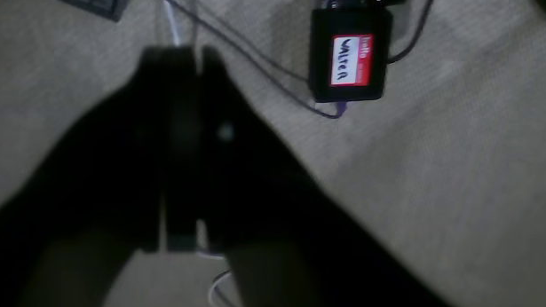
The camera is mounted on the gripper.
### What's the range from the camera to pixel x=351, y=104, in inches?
33.3

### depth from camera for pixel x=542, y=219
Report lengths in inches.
40.5

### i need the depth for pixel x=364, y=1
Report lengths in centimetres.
66.4

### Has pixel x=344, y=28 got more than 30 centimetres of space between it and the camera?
yes

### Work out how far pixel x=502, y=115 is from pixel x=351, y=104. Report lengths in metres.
0.252

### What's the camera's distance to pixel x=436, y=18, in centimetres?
77.5

